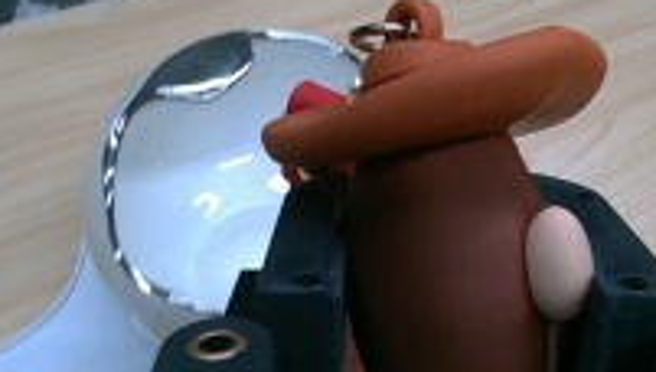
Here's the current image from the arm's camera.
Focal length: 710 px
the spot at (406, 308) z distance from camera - 84 millimeters.
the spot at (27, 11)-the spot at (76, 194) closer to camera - The spot at (76, 194).
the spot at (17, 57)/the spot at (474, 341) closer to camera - The spot at (474, 341).
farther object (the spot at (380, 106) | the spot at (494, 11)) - The spot at (494, 11).
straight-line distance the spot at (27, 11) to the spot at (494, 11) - 1187 millimeters.
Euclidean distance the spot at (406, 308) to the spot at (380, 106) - 24 millimeters.
